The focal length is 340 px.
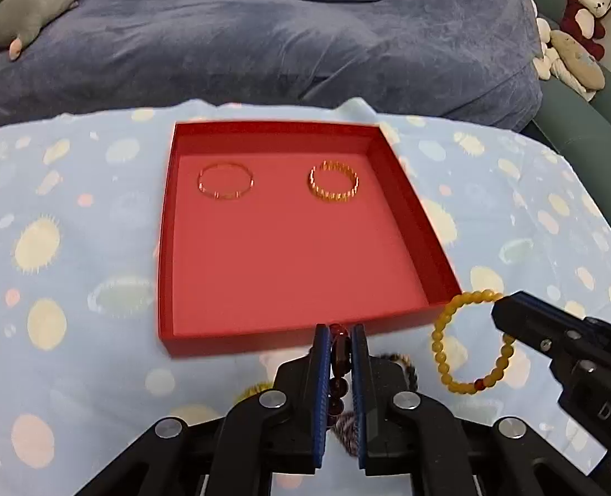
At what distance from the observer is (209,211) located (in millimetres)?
333

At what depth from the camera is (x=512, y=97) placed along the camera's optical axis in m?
0.973

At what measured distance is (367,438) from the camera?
6.5cm

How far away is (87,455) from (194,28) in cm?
90.4

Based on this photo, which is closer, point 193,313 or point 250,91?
point 193,313

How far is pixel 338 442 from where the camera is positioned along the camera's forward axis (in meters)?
0.229

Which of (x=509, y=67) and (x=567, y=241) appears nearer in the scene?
(x=567, y=241)

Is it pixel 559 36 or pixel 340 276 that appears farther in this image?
pixel 559 36

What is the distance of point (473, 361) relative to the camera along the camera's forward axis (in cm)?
28.5

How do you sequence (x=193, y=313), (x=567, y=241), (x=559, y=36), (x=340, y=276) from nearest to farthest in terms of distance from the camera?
(x=193, y=313) < (x=340, y=276) < (x=567, y=241) < (x=559, y=36)

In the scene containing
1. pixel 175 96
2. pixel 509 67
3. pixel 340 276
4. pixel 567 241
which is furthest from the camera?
pixel 509 67

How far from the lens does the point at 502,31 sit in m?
0.975

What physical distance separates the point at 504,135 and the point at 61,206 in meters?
0.738

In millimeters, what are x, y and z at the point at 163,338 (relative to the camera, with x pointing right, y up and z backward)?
(-95, -59, -206)

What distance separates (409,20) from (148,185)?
1099mm

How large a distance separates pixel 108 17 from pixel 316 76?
67.7 centimetres

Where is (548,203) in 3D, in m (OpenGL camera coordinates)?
(0.408, 0.075, -0.468)

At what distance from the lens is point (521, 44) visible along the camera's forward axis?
0.990 m

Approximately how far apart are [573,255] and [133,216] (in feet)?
1.943

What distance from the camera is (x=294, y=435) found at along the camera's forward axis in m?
0.068

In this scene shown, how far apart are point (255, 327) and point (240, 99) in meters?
0.750

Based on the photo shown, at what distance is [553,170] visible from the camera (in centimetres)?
54.4

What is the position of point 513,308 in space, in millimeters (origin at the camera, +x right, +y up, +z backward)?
(100, -30, -142)
